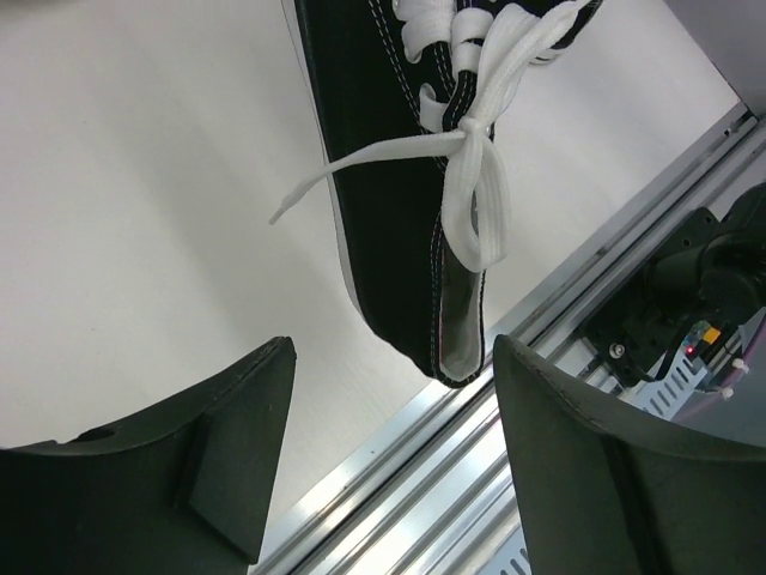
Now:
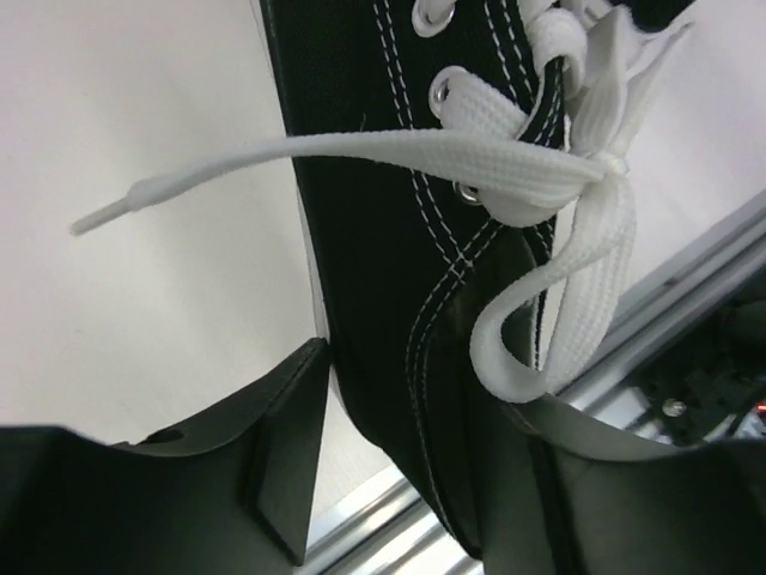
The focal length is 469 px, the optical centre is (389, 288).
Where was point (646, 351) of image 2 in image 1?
[589, 309]
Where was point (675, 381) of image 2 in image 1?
[615, 328]
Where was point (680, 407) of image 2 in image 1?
[621, 349]
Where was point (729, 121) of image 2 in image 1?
[630, 118]
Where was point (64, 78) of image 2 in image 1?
[67, 111]
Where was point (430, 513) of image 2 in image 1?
[423, 464]
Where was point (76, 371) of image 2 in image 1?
[94, 366]
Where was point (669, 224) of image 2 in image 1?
[594, 203]
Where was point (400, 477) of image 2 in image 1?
[394, 435]
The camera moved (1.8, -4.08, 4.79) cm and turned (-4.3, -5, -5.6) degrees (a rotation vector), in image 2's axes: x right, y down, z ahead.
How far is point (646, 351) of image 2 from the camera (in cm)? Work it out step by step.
Same point in image 1: (589, 309)
Lens distortion: small
Corrected for the turn = (589, 309) rotated by (4.3, 5, 5.6) degrees = (637, 296)
Shift in y = 296 − 351 = -55 px
Pixels from centre = 296 − 288 = 8 px
Depth = (focal length × move down − pixels from centre × move ahead) / shift = (469 × (-4.08) − 8 × 4.79) / (-55) = (-1913.52 − 38.32) / (-55) = -1951.84 / (-55) = 35.5 cm
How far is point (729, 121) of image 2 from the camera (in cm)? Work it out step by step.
Same point in image 1: (630, 118)
Lens distortion: small
Corrected for the turn = (630, 118) rotated by (4.3, 5, 5.6) degrees = (712, 95)
Shift in y = 95 − 121 = -26 px
Pixels from centre = 95 − 288 = -193 px
Depth = (focal length × move down − pixels from centre × move ahead) / shift = (469 × (-4.08) − (-193) × 4.79) / (-26) = (-1913.52 − (-924.47)) / (-26) = -989.05 / (-26) = 38.0 cm
